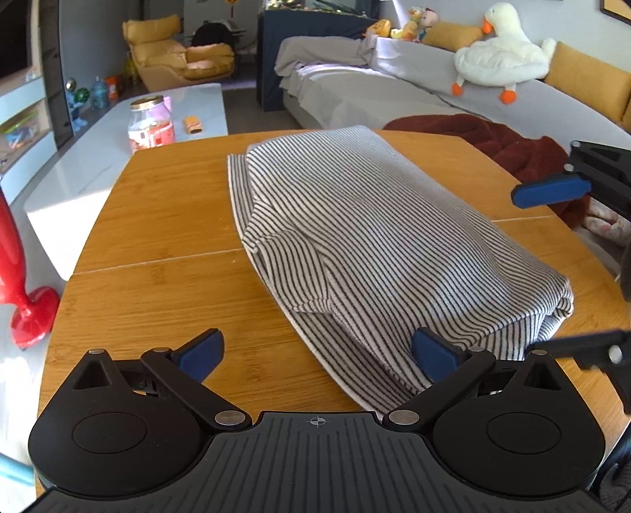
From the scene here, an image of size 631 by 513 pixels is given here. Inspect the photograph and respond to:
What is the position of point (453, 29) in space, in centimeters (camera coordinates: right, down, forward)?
(75.2, -128.0, 111.0)

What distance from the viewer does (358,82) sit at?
1197 mm

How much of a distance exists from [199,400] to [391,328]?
0.106 metres

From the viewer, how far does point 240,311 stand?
18.2 cm

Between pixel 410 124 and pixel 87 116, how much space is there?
3.603 meters

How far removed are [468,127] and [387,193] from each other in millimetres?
555

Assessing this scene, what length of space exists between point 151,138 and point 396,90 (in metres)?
1.070

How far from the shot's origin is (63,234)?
0.513 meters

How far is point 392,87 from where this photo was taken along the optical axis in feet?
3.929

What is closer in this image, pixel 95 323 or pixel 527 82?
pixel 95 323

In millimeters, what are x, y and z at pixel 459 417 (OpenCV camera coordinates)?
(33, 36, 55)

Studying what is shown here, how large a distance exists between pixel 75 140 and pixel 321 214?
291.4 cm

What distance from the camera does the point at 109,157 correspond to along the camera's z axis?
0.610m

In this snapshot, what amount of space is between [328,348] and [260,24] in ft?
8.388

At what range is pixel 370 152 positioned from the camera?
28.0 centimetres

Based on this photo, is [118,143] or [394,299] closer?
[394,299]

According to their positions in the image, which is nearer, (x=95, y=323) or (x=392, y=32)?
(x=95, y=323)

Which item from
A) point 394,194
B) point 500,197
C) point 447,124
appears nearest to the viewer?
point 394,194

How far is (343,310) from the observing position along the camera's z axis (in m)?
0.155

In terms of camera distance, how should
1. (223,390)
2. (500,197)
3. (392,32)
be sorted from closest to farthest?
(223,390) → (500,197) → (392,32)

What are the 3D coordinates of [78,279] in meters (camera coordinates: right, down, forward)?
(-0.195, 0.014, 0.184)

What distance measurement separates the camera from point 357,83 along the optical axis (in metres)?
1.174

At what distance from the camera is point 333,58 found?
5.634ft
